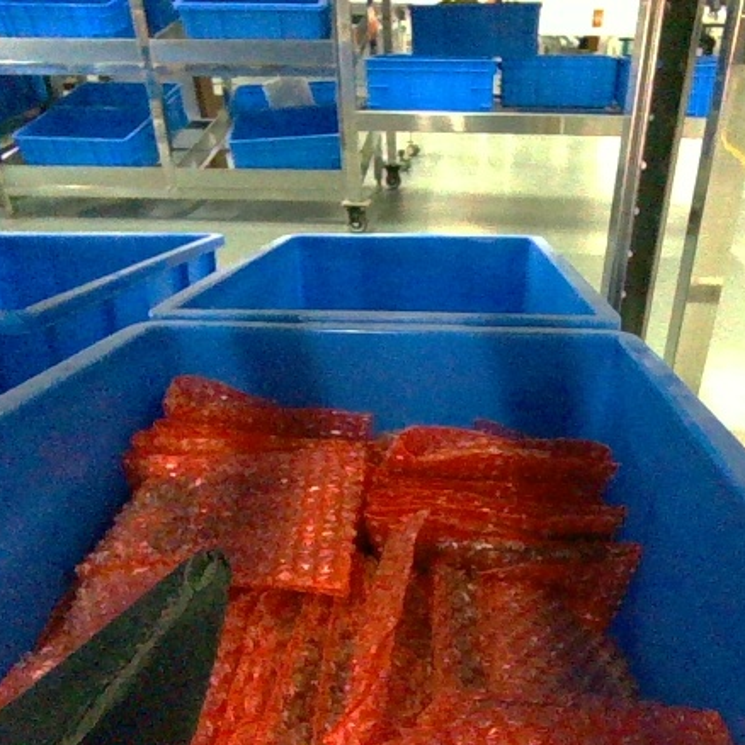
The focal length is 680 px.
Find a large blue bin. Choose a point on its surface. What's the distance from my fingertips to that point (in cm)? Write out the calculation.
Where the fingertips would meet: pixel (498, 579), depth ≈ 10.1 cm
Large blue bin: pixel (364, 279), depth ≈ 93.3 cm
Forward = object depth − fingertip depth = 93.3 − 10.1 = 83.2 cm
Right of the fingertips ≈ -10.9 cm
Down from the fingertips ≈ -22.1 cm
Straight-line distance = √(forward² + right² + down²) = √(83.2² + (-10.9)² + (-22.1)²) = 86.8 cm
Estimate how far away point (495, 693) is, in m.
0.294
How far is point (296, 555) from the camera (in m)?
0.338
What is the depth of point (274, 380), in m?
0.491
